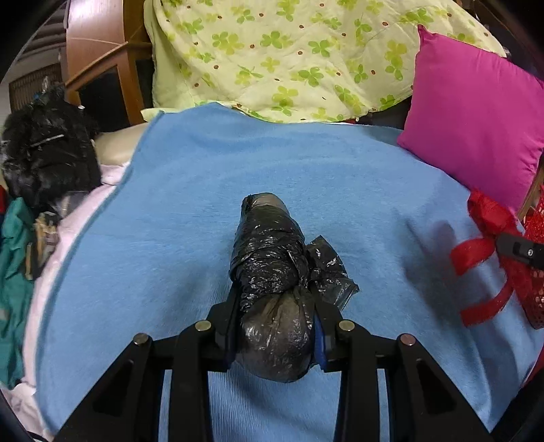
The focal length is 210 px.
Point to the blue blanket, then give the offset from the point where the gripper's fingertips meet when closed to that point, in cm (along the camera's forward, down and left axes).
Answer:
(203,203), offset (15.9, -7.8, 9.7)

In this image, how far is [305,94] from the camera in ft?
2.128

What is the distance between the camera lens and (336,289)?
0.406 feet

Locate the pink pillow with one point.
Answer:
(476, 119)

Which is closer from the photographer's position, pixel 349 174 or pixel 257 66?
pixel 349 174

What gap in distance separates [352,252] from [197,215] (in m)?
0.202

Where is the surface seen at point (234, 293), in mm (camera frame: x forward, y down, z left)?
(102, 31, 18)

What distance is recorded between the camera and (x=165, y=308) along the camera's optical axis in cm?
17.8

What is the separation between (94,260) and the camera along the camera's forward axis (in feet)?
0.730

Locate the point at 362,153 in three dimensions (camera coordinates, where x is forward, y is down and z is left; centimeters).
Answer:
(38.4, -16.8, -19.0)

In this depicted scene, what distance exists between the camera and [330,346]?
71 mm

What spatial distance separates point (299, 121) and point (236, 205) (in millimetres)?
524

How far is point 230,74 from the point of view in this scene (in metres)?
0.587

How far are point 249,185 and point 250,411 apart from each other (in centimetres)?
28.8

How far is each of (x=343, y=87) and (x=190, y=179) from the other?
28.11 inches

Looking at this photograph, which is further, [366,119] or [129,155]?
[366,119]

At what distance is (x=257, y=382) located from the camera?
0.129m

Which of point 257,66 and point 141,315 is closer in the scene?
point 141,315

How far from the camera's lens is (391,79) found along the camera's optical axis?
49.7 centimetres
